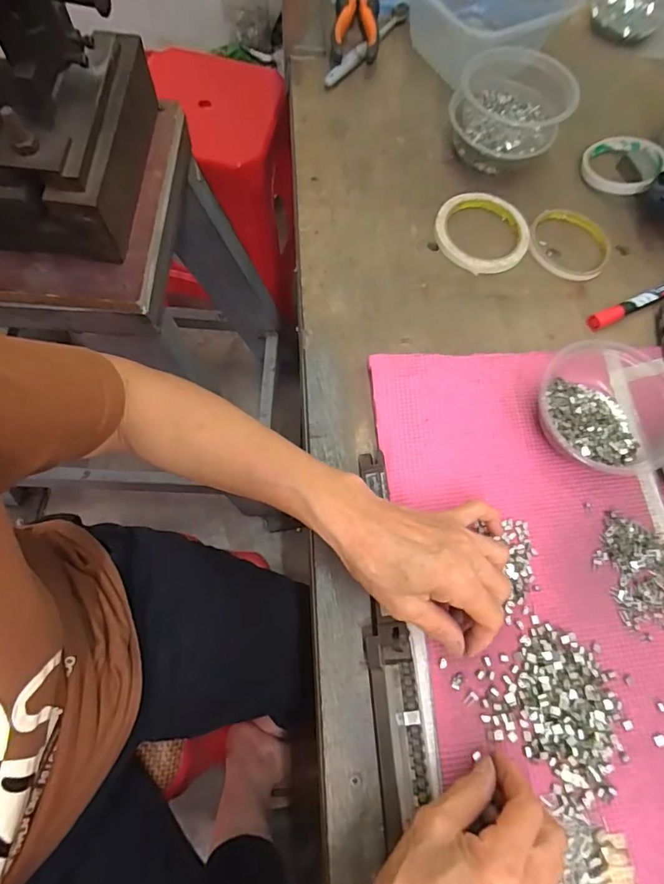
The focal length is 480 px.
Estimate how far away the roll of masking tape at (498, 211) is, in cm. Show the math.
Edge pixels: (434, 234), (529, 234)
Actual span: about 10.0 cm
Span in the image = 529 - 434 = 95 px
Depth = focal length * actual span / span in the image = 480 * 10.0 / 95 = 50.5 cm
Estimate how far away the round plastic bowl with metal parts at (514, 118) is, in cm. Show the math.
Edge pixels: (448, 105), (578, 105)
Actual span: about 13.9 cm
Span in the image = 578 - 448 = 130 px
Depth = focal length * actual span / span in the image = 480 * 13.9 / 130 = 51.3 cm
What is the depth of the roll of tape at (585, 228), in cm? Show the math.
Edge pixels: (528, 246), (610, 246)
Actual span: about 8.6 cm
Span in the image = 610 - 528 = 82 px
Depth = focal length * actual span / span in the image = 480 * 8.6 / 82 = 50.3 cm
